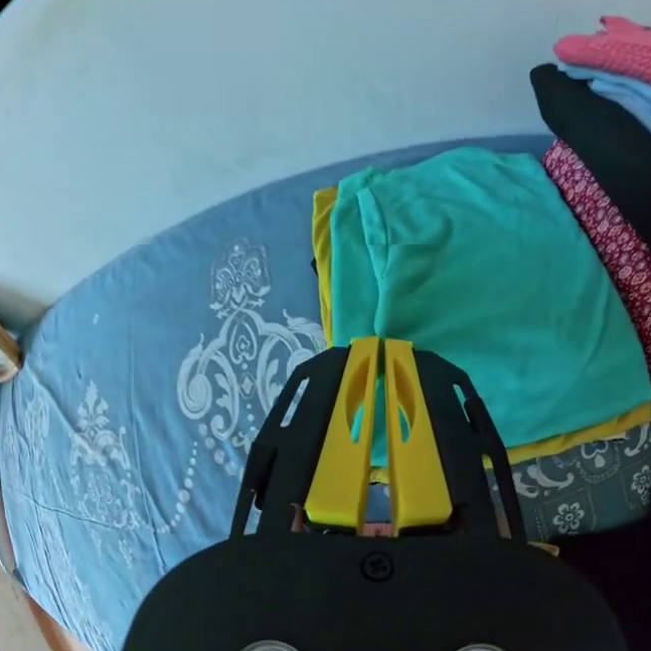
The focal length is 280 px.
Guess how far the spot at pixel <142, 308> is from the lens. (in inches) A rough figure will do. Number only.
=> 22
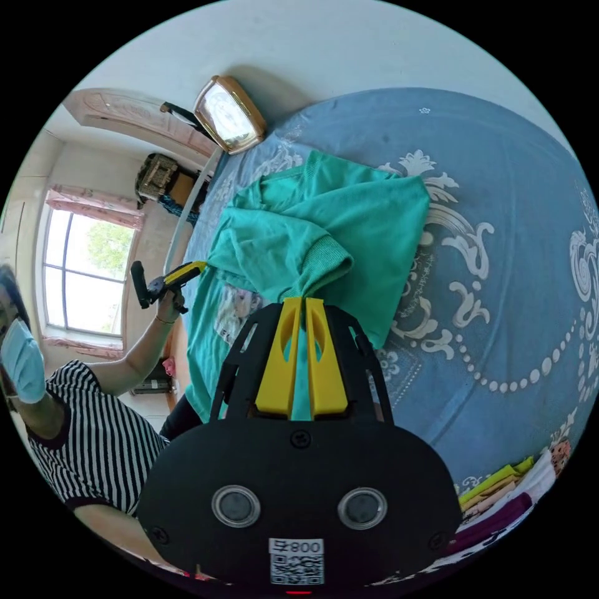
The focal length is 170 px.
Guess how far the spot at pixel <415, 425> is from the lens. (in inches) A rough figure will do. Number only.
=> 6
